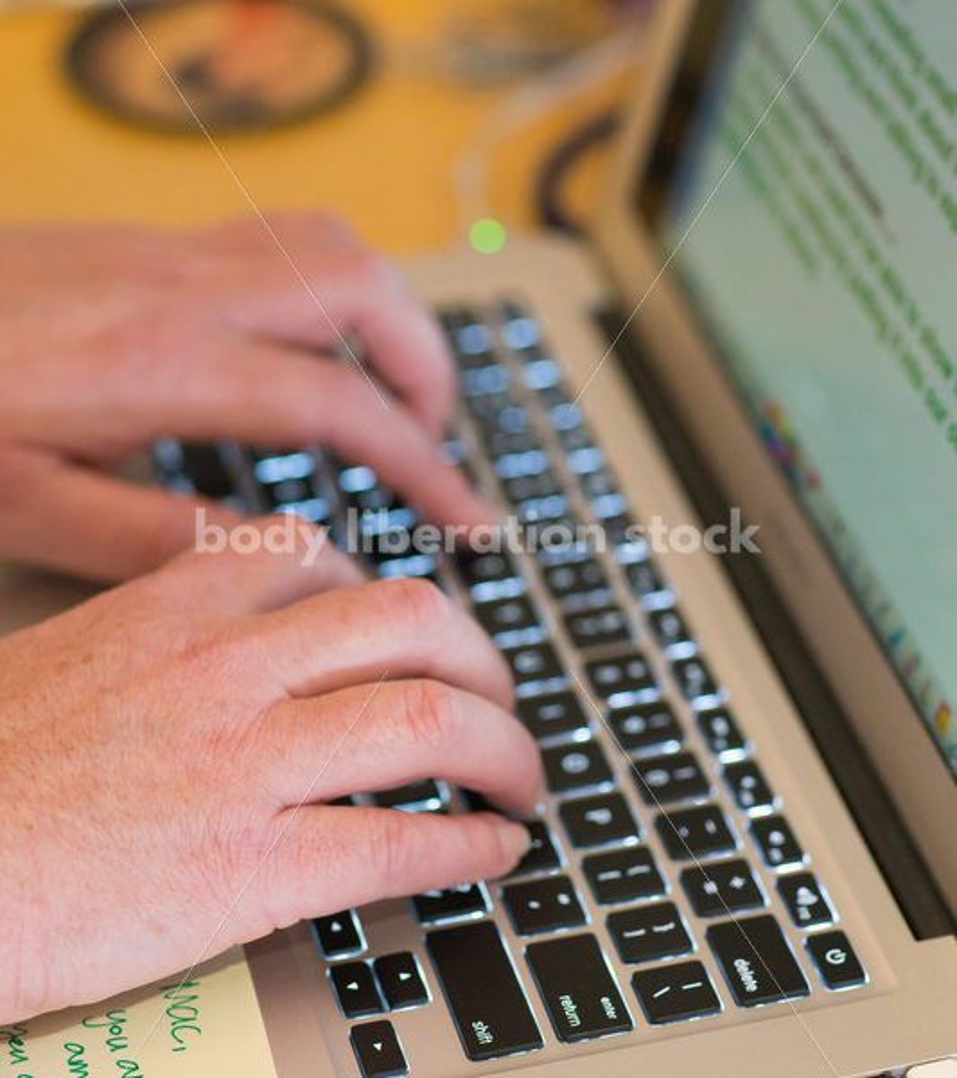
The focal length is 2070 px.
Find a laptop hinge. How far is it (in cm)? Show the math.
Pixel: (794, 658)
Edges: (605, 308), (939, 933)
Apparent span = √((939 - 605)² + (933 - 308)²) = 709 px
True span ≈ 17.3 cm
Distance = focal length · true span / apparent span = 2070 · 17.3 / 709 = 50.5 cm
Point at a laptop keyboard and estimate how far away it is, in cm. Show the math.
Pixel: (607, 733)
Edges: (440, 313), (661, 1024)
Apparent span = √((661 - 440)² + (1024 - 313)²) = 745 px
True span ≈ 17.2 cm
Distance = focal length · true span / apparent span = 2070 · 17.2 / 745 = 47.8 cm
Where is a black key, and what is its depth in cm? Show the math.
Pixel: (483, 990)
Edges: (453, 929), (510, 1053)
Apparent span = √((510 - 453)² + (1053 - 929)²) = 136 px
True span ≈ 2.9 cm
Distance = focal length · true span / apparent span = 2070 · 2.9 / 136 = 44.1 cm
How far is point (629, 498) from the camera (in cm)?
55.4
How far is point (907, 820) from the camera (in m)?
0.477
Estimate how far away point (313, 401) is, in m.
0.529
